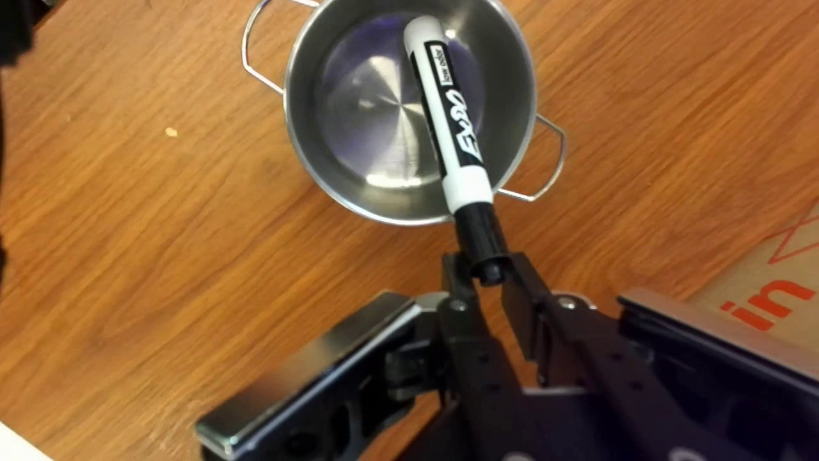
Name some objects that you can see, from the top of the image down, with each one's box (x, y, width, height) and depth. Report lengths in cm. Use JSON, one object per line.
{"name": "silver metal pot", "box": [242, 0, 324, 225], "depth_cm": 23.8}
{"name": "brown cardboard box", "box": [689, 199, 130, 153], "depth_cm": 24.8}

